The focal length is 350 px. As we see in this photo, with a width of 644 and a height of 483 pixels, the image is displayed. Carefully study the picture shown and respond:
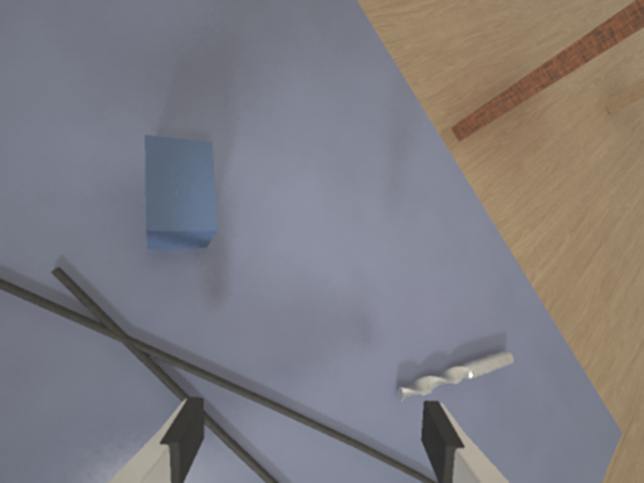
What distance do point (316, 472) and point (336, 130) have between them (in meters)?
0.24

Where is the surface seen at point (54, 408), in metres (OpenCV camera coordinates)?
(-0.126, 0.079, 0.164)

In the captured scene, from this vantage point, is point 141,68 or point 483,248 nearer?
point 141,68

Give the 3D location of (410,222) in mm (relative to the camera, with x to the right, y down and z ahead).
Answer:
(73, -16, 285)

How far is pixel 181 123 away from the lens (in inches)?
8.72

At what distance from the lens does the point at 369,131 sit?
288 millimetres

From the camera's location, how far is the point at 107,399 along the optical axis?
17.3 cm

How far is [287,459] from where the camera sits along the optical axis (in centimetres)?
20.3

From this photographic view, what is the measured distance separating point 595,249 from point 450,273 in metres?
2.02

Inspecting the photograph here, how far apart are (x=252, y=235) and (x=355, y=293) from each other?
83 mm

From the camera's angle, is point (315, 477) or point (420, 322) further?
point (420, 322)

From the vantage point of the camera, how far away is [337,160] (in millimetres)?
267

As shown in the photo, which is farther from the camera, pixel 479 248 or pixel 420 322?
pixel 479 248

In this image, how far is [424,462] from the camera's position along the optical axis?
240mm

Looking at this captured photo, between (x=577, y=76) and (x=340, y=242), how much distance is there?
2711mm

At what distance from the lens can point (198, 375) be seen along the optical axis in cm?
18.9

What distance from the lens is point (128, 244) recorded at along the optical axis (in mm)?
193
